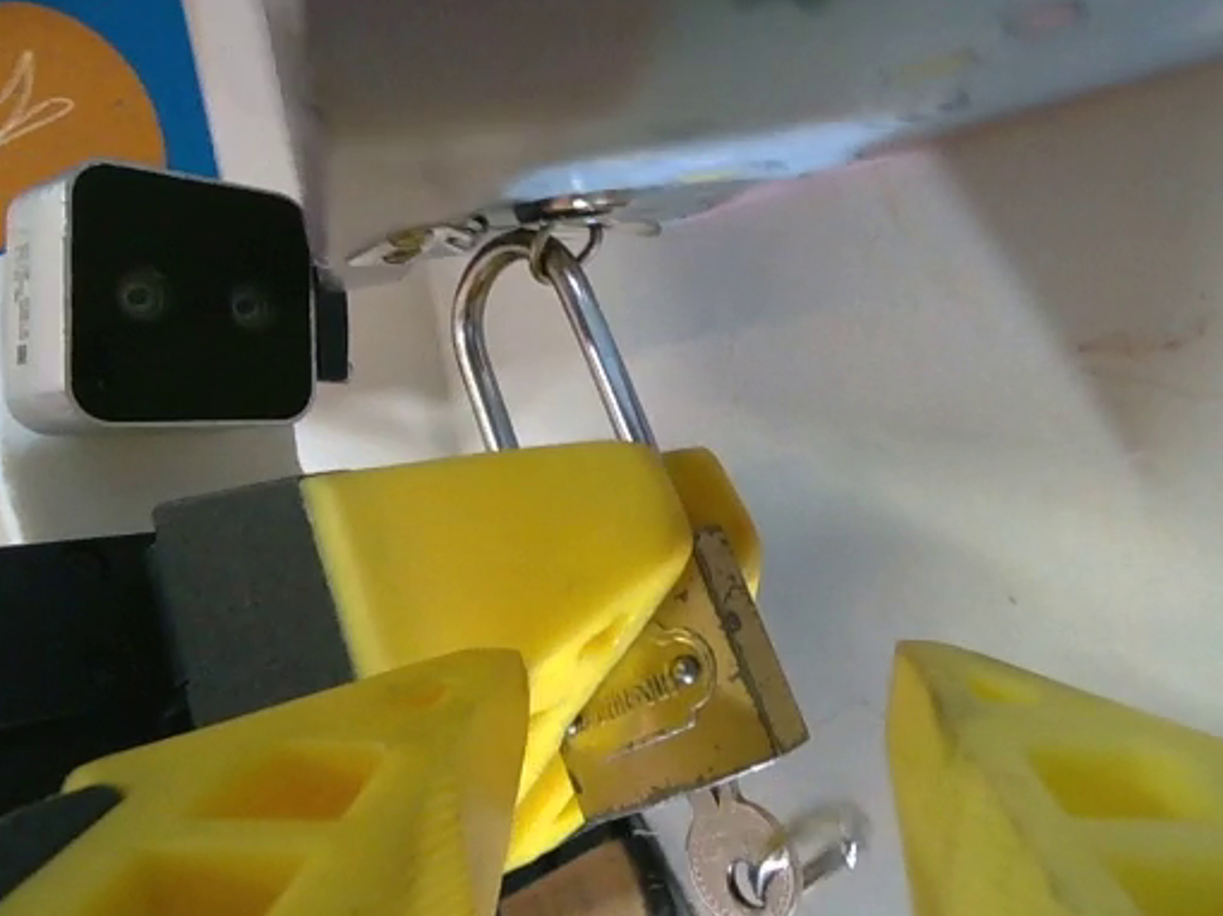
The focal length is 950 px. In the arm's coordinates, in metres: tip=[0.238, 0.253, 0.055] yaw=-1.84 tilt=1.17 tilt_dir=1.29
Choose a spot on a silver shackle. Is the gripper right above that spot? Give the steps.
Silver shackle: at (557, 267)
Going straight down, the gripper lands at: (1067, 572)
Error right in the image ≈ -0.051 m
Error up in the image ≈ 0.026 m
Image right, in the arm's axes = (cos(yaw), sin(yaw)) = (cos(-1.84), sin(-1.84)) = (-0.266, -0.964)
Image up, in the arm's axes = (-sin(yaw), cos(yaw)) = (0.964, -0.266)
Move = error right * image right + error up * image up = -0.051 * (-0.266, -0.964) + 0.026 * (0.964, -0.266) = (0.039, 0.042) m
New position = tip + move = (0.238, 0.253) + (0.039, 0.042) = (0.277, 0.295) m
Length of the move = sqrt(0.039^2 + 0.042^2) = 0.057 m
Lined up (within 0.02 m)? 0.057 >= 0.02, so no
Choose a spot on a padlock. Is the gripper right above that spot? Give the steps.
Padlock: at (696, 710)
Going straight down, the gripper lands at: (1067, 572)
Error right in the image ≈ -0.004 m
Error up in the image ≈ -0.008 m
Image right, in the arm's axes = (cos(yaw), sin(yaw)) = (cos(-1.84), sin(-1.84)) = (-0.266, -0.964)
Image up, in the arm's axes = (-sin(yaw), cos(yaw)) = (0.964, -0.266)
Move = error right * image right + error up * image up = -0.004 * (-0.266, -0.964) + (-0.008) * (0.964, -0.266) = (-0.007, 0.006) m
New position = tip + move = (0.238, 0.253) + (-0.007, 0.006) = (0.231, 0.259) m
Length of the move = sqrt((-0.007)^2 + 0.006^2) = 0.009 m
Lined up (within 0.02 m)? 0.009 < 0.02, so yes
